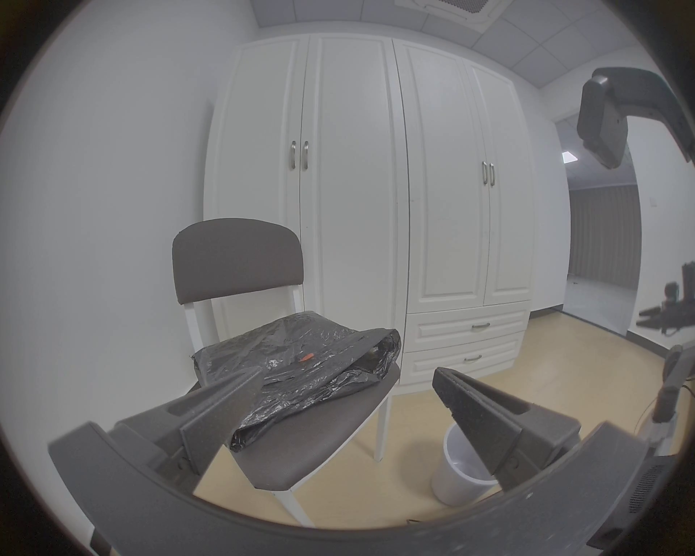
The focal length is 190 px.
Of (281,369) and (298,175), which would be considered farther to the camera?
(298,175)

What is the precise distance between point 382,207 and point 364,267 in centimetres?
22.7

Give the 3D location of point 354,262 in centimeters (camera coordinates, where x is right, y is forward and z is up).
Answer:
(2.5, 68.0, 5.8)

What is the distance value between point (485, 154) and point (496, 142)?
12.7cm

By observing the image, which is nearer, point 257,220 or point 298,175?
point 257,220

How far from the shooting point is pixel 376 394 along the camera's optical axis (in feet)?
1.10

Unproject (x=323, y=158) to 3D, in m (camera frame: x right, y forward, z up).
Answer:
(-0.084, 0.603, 0.431)

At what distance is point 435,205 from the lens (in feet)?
2.16

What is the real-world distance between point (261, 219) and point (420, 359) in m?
0.88

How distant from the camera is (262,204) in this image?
61.9 centimetres

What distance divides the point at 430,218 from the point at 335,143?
453 millimetres

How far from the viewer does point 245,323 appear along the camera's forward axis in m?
0.69

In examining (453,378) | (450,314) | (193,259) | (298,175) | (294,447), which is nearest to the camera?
(453,378)

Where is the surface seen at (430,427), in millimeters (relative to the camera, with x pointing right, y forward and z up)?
(345, 612, -619)

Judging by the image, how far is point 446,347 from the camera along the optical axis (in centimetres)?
78.0

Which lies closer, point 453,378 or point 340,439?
point 453,378

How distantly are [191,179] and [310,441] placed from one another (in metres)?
0.88

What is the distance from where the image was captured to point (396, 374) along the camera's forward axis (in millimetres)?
404

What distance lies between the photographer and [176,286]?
0.34 m

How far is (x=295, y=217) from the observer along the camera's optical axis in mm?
636

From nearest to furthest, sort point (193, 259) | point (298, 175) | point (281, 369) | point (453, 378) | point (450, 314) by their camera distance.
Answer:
point (453, 378), point (281, 369), point (193, 259), point (298, 175), point (450, 314)

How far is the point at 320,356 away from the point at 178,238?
0.42 metres

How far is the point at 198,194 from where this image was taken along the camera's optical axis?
0.59 m
